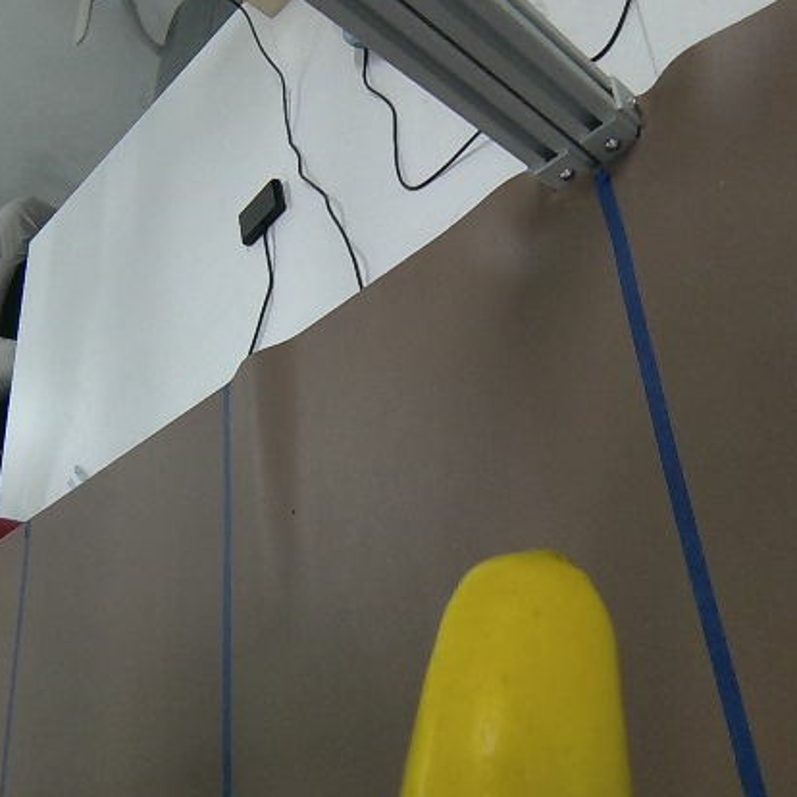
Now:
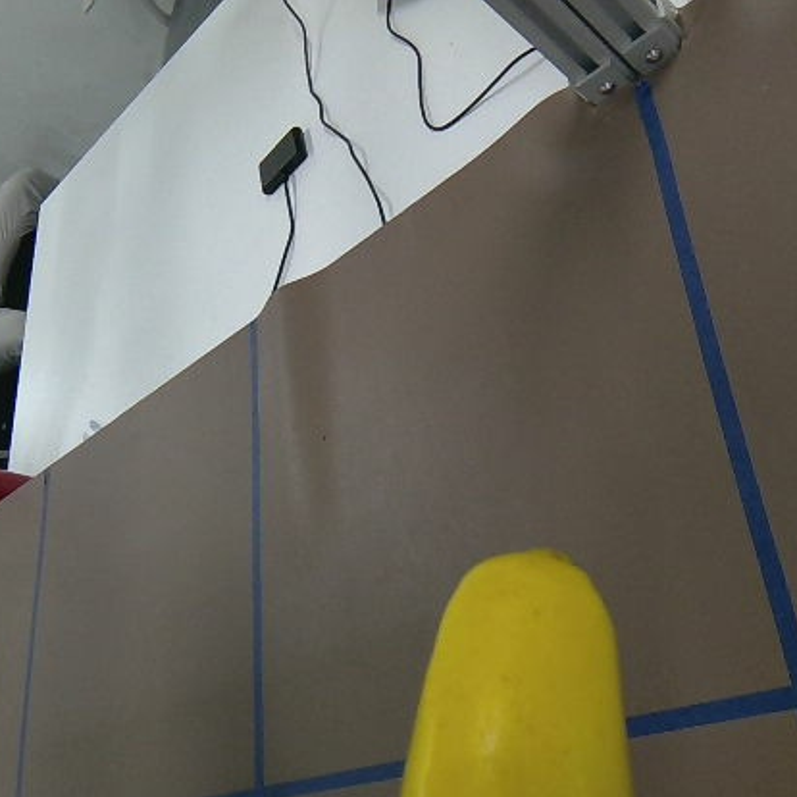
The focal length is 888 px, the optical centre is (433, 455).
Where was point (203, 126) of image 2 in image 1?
[186, 171]
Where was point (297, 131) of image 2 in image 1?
[276, 183]
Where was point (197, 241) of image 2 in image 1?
[180, 288]
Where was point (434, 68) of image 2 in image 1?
[408, 126]
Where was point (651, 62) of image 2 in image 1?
[610, 150]
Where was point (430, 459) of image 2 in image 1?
[395, 541]
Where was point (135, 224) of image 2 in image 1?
[121, 267]
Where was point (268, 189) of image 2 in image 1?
[248, 240]
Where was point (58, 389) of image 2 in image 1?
[45, 432]
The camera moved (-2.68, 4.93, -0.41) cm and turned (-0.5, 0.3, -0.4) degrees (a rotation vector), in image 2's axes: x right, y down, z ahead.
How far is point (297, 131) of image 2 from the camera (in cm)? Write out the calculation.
Match in image 1: (276, 183)
Lens distortion: small
With the camera's turn undone = (276, 183) rotated by (0.5, -0.3, 0.4) degrees = (273, 173)
Disparity in y = 173 - 131 = 42 px
Pixels from centre = 173 - 455 = -282 px
Depth = (focal length · move down - pixels from centre · move ahead) / disparity = (888 · 4.93 - (-282) · (-0.41)) / 42 = (4377.84 - 115.62) / 42 = 4262.22 / 42 = 101.5 cm
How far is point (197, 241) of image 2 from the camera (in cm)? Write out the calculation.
Match in image 1: (180, 288)
Lens distortion: small
With the camera's turn undone = (180, 288) rotated by (0.5, -0.3, 0.4) degrees = (176, 278)
Disparity in y = 278 - 241 = 37 px
Pixels from centre = 278 - 455 = -177 px
Depth = (focal length · move down - pixels from centre · move ahead) / disparity = (888 · 4.93 - (-177) · (-0.41)) / 37 = (4377.84 - 72.57) / 37 = 4305.27 / 37 = 116.4 cm
